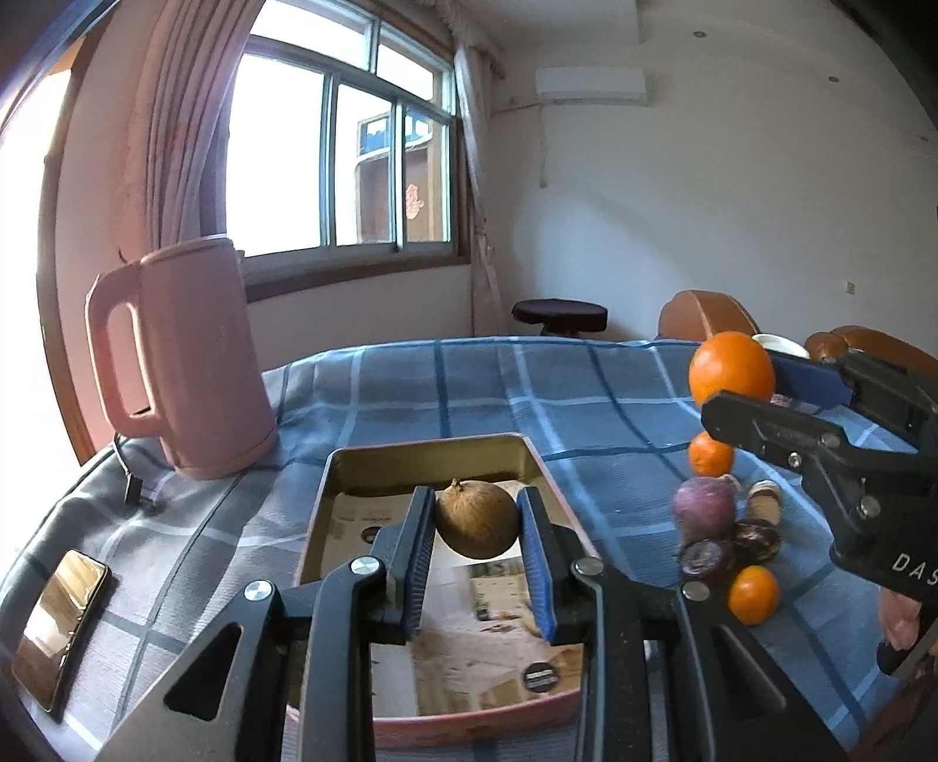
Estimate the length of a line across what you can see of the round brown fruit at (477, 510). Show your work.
Real size ≈ 2.5 cm
Opposite edges: (476, 559), (478, 480)
Apparent size = √((478 − 476)² + (559 − 480)²) = 79 px
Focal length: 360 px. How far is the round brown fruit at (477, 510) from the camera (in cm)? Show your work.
Distance = focal length × real size ÷ apparent size = 360 × 2.5 ÷ 79 = 11.4 cm
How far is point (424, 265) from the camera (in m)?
1.911
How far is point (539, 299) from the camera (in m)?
2.620
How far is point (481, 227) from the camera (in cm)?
230.3
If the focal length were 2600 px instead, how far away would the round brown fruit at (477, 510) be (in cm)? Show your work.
Distance = focal length × real size ÷ apparent size = 2600 × 2.5 ÷ 79 = 82.3 cm
